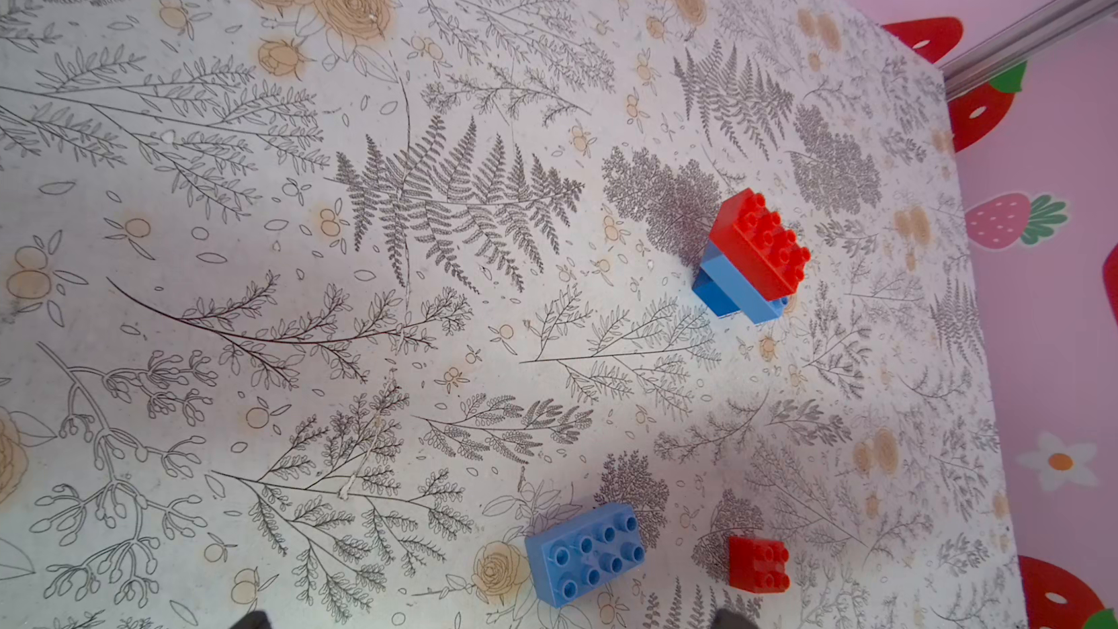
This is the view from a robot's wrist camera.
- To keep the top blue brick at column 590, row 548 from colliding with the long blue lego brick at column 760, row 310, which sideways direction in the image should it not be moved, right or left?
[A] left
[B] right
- [B] right
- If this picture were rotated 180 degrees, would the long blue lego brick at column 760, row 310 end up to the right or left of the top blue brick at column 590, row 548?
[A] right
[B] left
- [B] left
